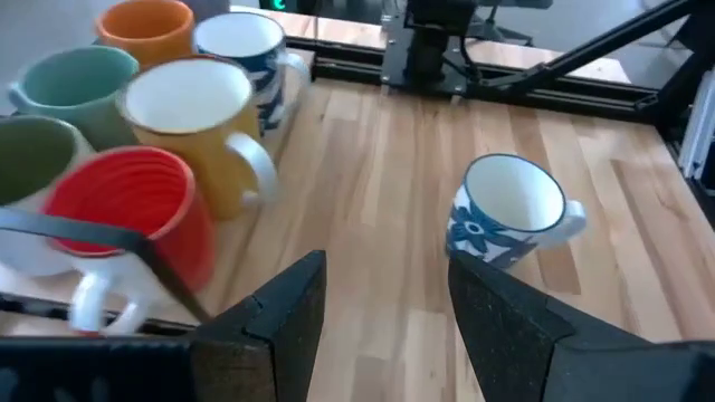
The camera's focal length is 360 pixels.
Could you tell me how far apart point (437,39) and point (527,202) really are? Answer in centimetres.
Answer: 29.0cm.
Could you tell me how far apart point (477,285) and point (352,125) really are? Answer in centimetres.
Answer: 43.5cm.
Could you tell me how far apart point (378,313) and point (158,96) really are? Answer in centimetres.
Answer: 25.8cm.
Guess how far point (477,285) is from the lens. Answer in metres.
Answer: 0.086m.
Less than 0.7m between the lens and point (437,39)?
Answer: Yes.
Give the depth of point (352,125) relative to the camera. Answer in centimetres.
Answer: 50.0cm.
